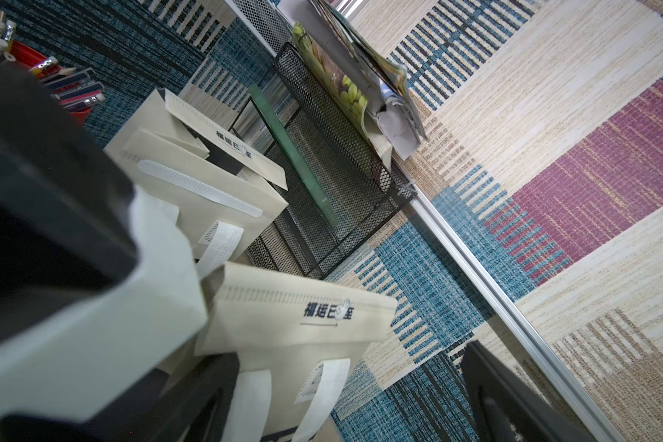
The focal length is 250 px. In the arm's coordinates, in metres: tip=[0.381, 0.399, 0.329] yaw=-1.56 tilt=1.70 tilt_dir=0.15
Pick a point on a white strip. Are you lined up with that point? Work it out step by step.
White strip: pixel (151, 168)
Where the gripper would land if it went straight down: (264, 429)
Error right in the picture ~ -0.131 m
Error up in the picture ~ 0.081 m
Picture right, in the arm's axes = (cos(yaw), sin(yaw)) = (cos(-1.56), sin(-1.56)) = (0.011, -1.000)
Picture up, in the arm's axes = (-sin(yaw), cos(yaw)) = (1.000, 0.011)
Move = error right * picture right + error up * picture up = -0.131 * (0.011, -1.000) + 0.081 * (1.000, 0.011) = (0.080, 0.132) m
New position = tip + move = (0.381, 0.399) + (0.080, 0.132) = (0.461, 0.531) m
Length of the move = sqrt(0.080**2 + 0.132**2) = 0.154 m
Lined up (within 0.02 m)? 0.154 >= 0.02, so no
